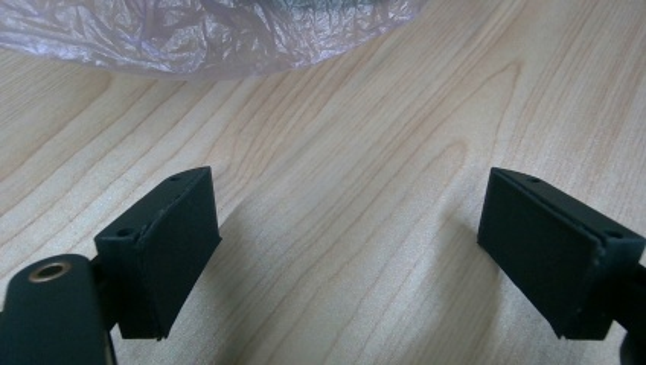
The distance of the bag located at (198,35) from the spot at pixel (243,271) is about 10.2 cm.
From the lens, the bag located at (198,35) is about 14.0 cm away.
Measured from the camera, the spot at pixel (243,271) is 9.7 cm away.
